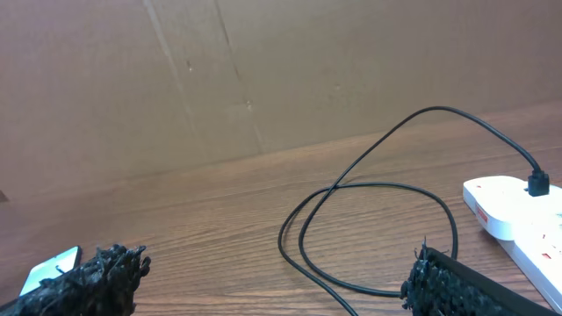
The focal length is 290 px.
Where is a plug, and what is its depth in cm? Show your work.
Pixel: (539, 181)
Edge pixels: (538, 170), (538, 196)
Size in the image = 196 - 170 = 26 px
Physical size: about 2.4 cm
Depth = focal length * physical size / size in the image = 290 * 2.4 / 26 = 26.8 cm
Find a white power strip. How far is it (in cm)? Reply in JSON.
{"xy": [520, 218], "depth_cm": 25.6}
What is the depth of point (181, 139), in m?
0.684
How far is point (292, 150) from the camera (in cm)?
64.3
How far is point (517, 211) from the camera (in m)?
0.260
